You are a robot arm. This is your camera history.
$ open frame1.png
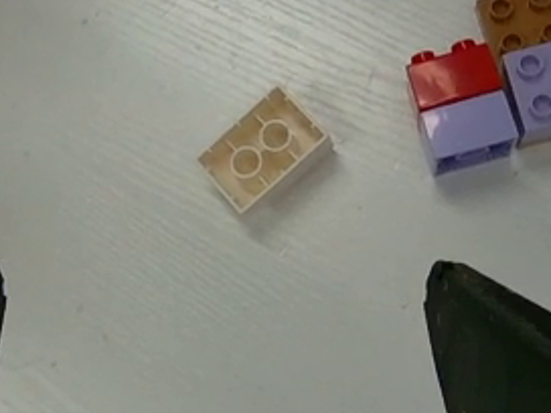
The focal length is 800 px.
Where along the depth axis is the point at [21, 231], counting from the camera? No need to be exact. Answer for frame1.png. Estimated at 0.36 m.
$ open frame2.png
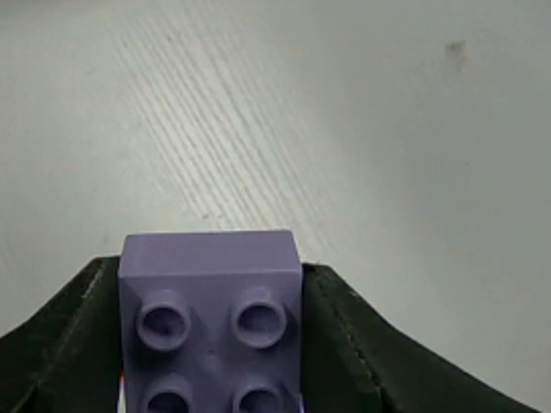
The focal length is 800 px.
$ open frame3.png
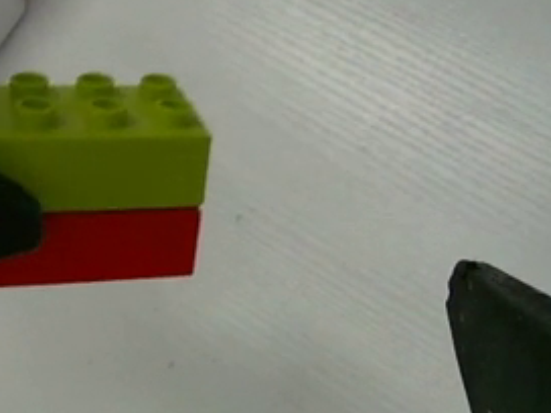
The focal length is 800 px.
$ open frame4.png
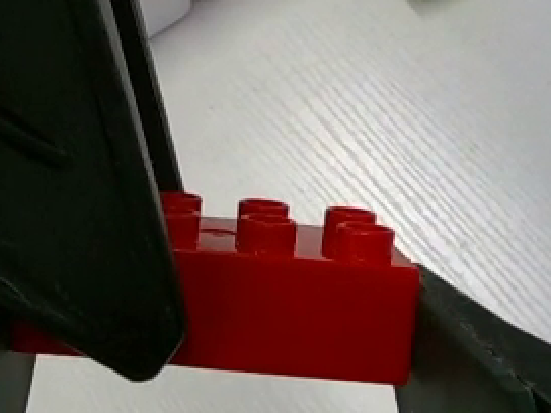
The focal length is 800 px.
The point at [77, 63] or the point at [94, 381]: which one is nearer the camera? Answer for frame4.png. Looks like the point at [77, 63].
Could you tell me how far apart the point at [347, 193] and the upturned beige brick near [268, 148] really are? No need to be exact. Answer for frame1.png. About 0.04 m, straight-line.
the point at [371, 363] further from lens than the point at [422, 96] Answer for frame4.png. No
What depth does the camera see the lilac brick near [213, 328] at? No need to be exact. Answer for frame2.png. Roughly 0.13 m.
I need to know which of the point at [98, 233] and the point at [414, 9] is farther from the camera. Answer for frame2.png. Looks like the point at [414, 9].
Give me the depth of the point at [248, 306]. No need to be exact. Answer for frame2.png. Around 0.13 m.
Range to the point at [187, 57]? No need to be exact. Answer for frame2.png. The point at [187, 57] sits about 0.43 m away.
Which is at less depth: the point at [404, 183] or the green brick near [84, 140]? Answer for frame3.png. The green brick near [84, 140].
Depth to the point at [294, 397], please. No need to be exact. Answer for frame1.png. The point at [294, 397] sits about 0.32 m away.
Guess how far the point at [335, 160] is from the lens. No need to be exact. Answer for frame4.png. Somewhere near 0.39 m.
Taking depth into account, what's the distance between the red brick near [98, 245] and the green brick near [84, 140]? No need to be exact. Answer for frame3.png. Best guess: 0.03 m.
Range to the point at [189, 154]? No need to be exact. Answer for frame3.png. Estimated at 0.18 m.
